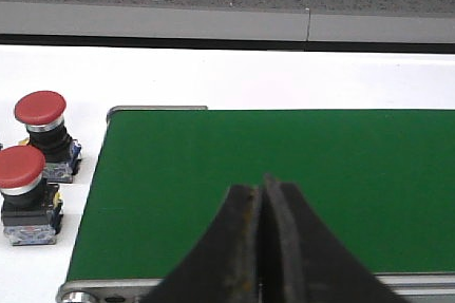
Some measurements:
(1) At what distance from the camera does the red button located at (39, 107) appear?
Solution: ~40.3 centimetres
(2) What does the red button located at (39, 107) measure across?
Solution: ~3.7 centimetres
